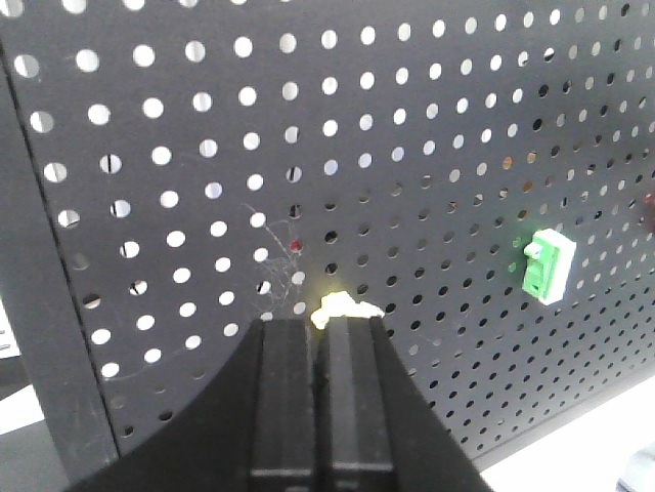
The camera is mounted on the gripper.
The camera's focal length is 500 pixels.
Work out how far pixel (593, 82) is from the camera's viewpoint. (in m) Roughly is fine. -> That's 0.25 m.
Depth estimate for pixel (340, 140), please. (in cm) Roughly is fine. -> It's 20 cm away.
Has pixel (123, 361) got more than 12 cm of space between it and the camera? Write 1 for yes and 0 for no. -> 1
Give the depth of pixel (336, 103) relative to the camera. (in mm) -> 190 mm.
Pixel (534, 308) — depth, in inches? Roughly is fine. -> 12 in from the camera.
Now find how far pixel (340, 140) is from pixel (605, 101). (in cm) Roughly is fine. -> ~15 cm
